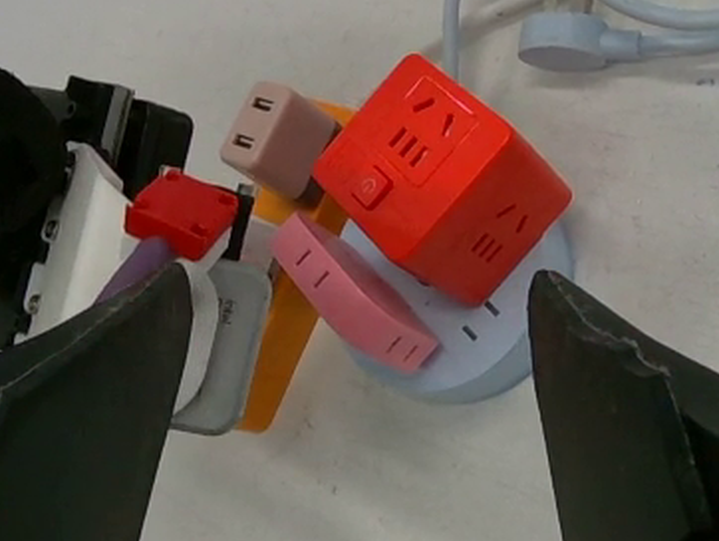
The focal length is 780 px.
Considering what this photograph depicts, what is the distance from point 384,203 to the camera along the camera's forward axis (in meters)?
0.262

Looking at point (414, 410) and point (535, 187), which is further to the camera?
point (414, 410)

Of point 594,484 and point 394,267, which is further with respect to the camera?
point 394,267

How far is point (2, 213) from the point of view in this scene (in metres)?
0.216

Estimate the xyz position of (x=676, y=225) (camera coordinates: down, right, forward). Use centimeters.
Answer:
(-1.7, 12.1, 29.2)

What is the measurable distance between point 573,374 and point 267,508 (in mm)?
278

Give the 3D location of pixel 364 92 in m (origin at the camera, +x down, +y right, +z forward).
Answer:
(-0.093, 0.003, 0.401)

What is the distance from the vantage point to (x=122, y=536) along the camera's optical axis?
0.120 m

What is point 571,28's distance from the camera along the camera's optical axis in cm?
30.1

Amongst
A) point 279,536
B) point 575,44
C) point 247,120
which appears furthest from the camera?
point 279,536

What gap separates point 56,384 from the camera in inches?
3.77

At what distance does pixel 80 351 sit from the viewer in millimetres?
104

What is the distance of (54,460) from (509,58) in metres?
0.305

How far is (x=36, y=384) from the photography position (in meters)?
0.092

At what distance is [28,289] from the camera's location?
0.218 m

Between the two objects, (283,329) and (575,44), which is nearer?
(575,44)

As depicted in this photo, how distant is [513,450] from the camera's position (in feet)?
1.009

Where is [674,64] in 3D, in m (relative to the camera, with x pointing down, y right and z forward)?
(-0.084, 0.129, 0.307)

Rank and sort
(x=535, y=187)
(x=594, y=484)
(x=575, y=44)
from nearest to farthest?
(x=594, y=484), (x=535, y=187), (x=575, y=44)

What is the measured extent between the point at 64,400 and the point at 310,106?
9.84 inches

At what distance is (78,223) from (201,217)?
49 millimetres

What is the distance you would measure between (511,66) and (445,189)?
0.131m

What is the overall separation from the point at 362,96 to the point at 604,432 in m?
0.321
